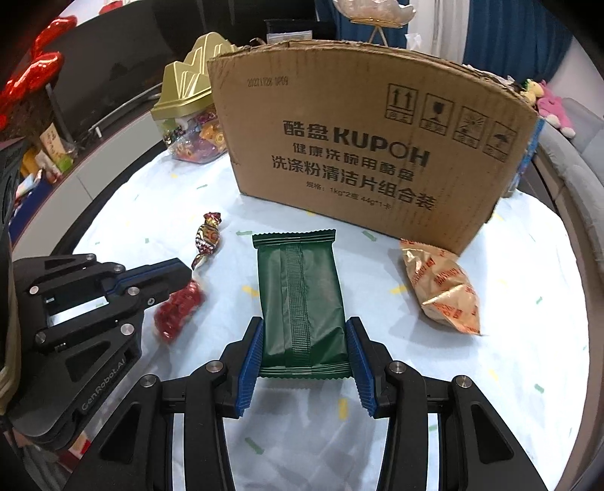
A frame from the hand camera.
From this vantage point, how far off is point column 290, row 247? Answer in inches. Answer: 5.6 inches.
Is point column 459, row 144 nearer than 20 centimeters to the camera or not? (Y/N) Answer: Y.
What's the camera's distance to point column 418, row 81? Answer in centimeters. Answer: 8.6 centimeters.
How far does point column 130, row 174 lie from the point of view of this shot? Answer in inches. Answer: 34.7 inches.
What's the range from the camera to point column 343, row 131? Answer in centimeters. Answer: 13.4 centimeters.
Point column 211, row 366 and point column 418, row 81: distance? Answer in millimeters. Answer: 166 millimeters.
